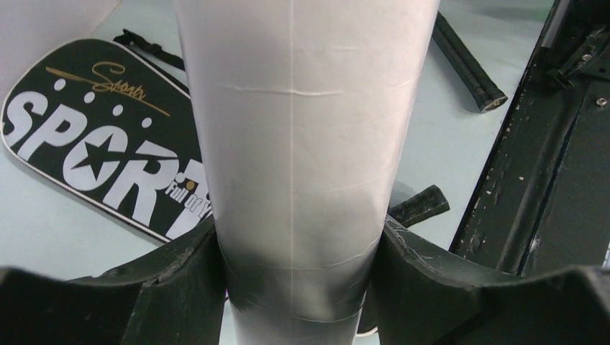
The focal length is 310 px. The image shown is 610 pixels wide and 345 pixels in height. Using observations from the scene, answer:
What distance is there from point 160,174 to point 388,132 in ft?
1.318

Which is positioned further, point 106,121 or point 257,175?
point 106,121

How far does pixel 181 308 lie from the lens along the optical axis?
71 millimetres

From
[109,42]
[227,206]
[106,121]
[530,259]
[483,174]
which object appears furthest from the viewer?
[109,42]

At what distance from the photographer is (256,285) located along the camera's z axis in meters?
0.100

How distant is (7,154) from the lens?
0.493 meters

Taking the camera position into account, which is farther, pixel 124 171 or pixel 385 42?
pixel 124 171

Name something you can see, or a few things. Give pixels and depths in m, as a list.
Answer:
- black racket handle (463, 60): 0.386 m

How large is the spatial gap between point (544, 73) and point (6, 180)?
2.554 feet

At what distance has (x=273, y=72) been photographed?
0.207 ft

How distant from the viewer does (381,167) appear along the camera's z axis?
0.271 feet

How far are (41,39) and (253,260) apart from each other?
68.7 cm

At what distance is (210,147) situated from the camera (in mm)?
80

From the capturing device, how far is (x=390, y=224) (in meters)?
0.111

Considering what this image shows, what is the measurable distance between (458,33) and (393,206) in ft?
0.904

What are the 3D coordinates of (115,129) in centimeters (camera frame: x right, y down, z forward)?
(-28.7, -6.5, 45.9)

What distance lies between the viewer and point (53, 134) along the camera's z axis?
47.4 cm

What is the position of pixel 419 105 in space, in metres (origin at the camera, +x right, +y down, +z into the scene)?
(0.143, -0.087, 0.393)
